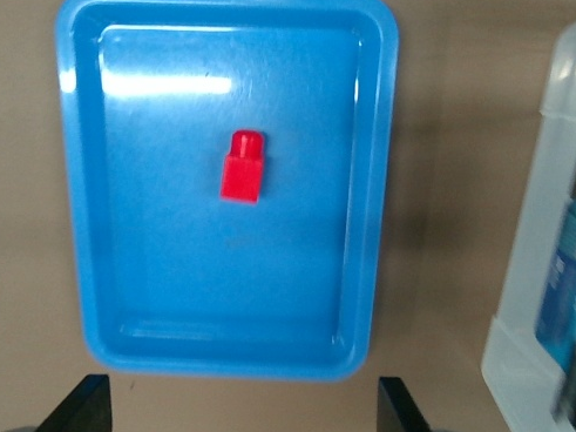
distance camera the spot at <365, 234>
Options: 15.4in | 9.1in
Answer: 15.4in
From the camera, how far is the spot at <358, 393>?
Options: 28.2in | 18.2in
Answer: 18.2in
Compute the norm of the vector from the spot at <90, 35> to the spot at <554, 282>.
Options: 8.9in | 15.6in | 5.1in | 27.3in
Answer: 15.6in
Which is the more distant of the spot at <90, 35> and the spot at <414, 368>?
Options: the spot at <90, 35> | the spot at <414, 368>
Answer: the spot at <414, 368>
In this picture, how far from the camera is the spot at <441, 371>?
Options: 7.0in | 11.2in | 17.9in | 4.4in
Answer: 17.9in
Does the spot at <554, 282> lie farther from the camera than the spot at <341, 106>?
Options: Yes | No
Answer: No
